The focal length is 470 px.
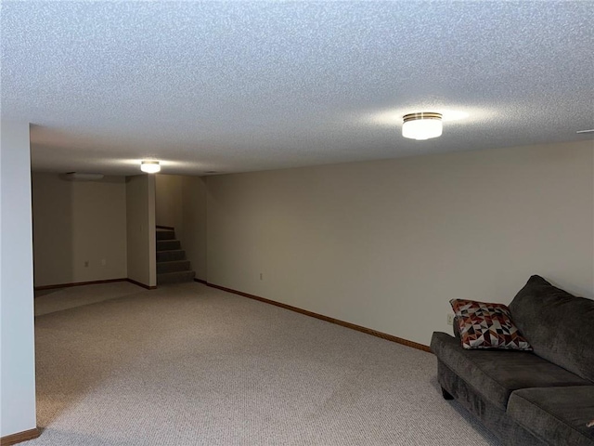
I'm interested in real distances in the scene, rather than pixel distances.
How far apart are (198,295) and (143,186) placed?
237 cm

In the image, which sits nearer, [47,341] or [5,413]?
[5,413]

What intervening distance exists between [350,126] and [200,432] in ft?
7.69

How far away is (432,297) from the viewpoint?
4.95 meters

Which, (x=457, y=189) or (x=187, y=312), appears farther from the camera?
(x=187, y=312)

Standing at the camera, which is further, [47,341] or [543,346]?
[47,341]

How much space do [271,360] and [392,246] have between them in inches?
73.7

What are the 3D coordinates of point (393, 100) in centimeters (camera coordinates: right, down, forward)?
(50, -63, 241)

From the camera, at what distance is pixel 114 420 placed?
3.38m

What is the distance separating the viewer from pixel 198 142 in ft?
13.1

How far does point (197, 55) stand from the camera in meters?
1.69

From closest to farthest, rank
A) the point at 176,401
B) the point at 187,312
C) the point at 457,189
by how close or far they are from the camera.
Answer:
the point at 176,401 → the point at 457,189 → the point at 187,312

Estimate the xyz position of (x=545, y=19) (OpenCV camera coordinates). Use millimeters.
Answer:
(718, -589, 1348)

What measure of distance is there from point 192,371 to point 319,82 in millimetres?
3247

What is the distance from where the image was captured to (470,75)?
195cm

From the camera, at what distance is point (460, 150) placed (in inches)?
178

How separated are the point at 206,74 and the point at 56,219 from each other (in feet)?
25.6

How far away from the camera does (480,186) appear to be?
14.8ft

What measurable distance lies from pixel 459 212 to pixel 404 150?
850 mm

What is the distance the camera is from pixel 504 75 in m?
1.95

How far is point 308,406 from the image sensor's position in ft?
11.9

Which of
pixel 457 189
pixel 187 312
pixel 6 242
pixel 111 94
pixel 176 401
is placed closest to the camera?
pixel 111 94

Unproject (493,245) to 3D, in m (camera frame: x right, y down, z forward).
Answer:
(1.86, 0.22, 4.42)
